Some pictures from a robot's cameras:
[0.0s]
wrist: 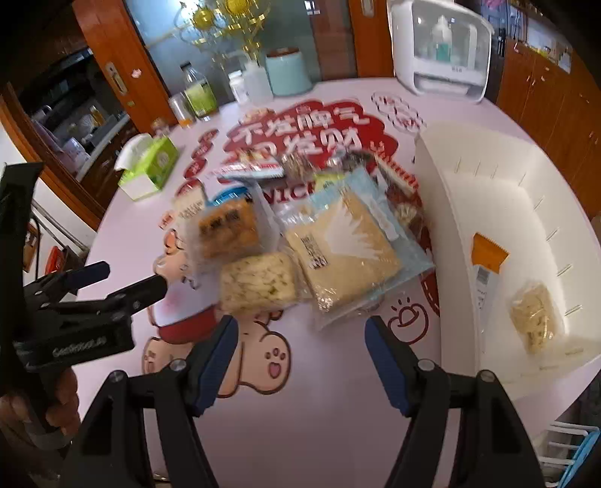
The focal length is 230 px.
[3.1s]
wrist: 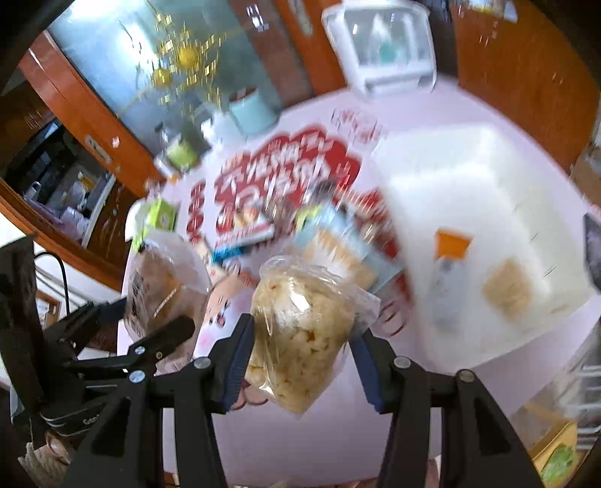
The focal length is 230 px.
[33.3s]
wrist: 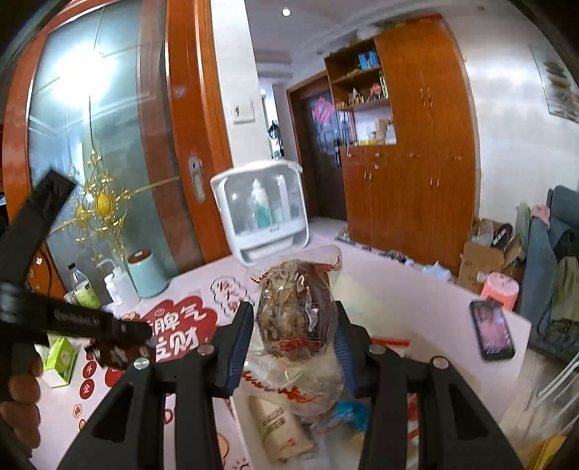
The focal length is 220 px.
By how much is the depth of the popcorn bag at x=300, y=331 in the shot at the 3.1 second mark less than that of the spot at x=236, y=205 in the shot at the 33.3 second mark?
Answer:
510mm
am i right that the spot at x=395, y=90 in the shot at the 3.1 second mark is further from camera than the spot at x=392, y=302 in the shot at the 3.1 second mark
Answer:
yes
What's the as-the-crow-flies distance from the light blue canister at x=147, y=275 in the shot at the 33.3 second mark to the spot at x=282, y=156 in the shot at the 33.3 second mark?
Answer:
3219mm
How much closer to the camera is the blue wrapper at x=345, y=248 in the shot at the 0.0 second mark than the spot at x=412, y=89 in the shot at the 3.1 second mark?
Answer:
242mm
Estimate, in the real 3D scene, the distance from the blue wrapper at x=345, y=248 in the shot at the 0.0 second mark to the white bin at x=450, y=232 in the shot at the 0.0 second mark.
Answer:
103mm
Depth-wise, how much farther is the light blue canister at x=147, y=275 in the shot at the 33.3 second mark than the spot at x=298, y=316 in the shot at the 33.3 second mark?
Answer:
471mm
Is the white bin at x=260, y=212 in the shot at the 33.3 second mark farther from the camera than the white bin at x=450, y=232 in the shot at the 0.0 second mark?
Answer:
yes
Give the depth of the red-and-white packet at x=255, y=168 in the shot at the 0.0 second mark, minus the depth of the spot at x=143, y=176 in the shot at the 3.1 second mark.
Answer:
-409mm
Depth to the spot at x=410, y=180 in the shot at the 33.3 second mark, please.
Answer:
1590mm
